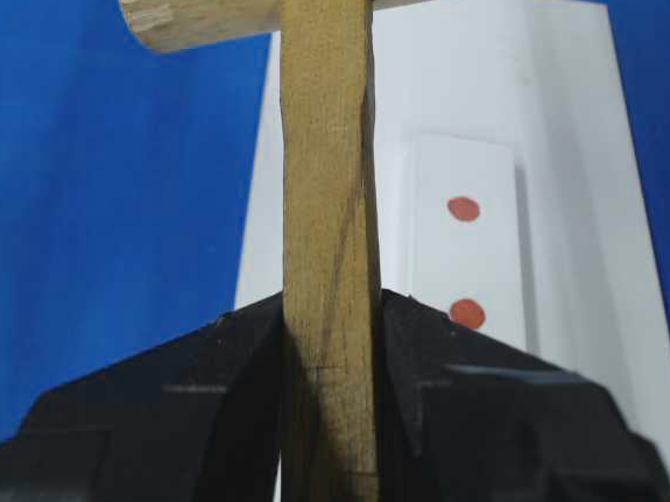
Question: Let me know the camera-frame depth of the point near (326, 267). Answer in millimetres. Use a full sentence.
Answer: The point near (326, 267) sits 133 mm from the camera.

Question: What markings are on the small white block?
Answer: It has two round red dots on it.

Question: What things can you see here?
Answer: Wooden bars, white blocks or panels, a blue surface, dark gripper fingers

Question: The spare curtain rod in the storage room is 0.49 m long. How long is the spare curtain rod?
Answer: 0.49 m

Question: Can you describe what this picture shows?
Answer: A close-up of a wooden bar with a crosspiece in front of dark gripper fingers, with a white block on a larger white panel and a blue surface behind.

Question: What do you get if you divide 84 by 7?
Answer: Dividing 84 by 7 gives 12.

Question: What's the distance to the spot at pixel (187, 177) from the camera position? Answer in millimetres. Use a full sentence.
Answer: The spot at pixel (187, 177) has a depth from the camera of 407 mm.

